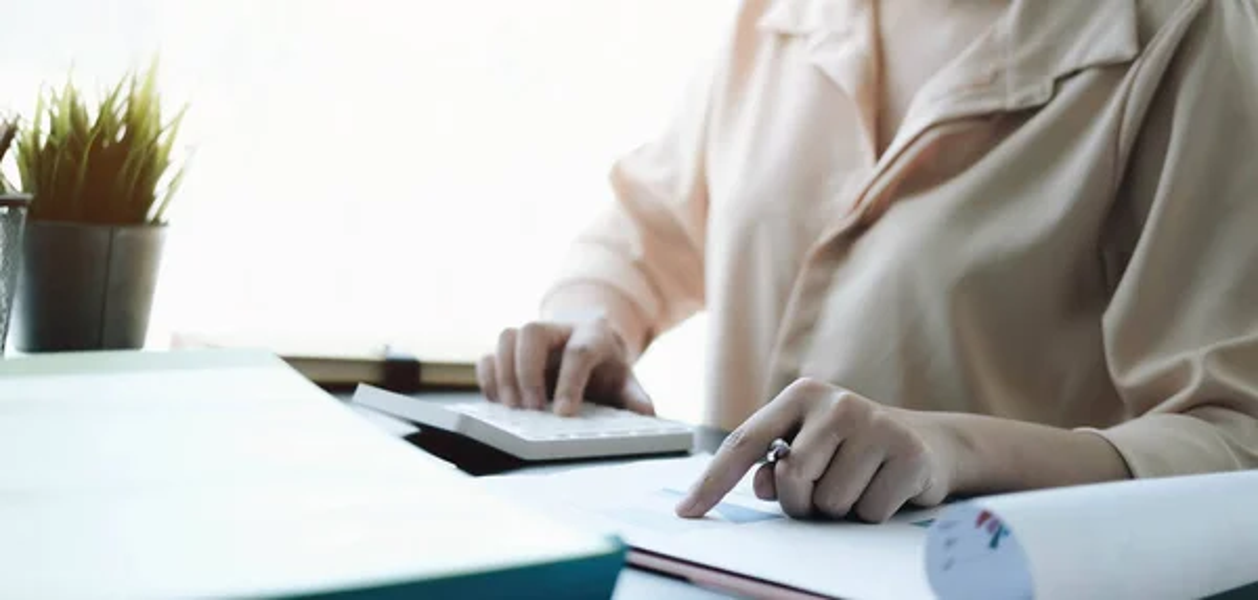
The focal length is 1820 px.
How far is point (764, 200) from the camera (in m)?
1.209
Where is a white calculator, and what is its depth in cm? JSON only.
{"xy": [537, 426], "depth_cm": 96.7}
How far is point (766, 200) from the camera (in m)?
1.208
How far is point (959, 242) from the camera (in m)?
1.103
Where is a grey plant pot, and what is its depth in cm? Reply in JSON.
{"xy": [87, 286], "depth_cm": 108.4}
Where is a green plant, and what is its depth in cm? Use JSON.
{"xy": [101, 156], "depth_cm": 109.7}
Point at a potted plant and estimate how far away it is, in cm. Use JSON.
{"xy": [93, 217], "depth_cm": 109.1}
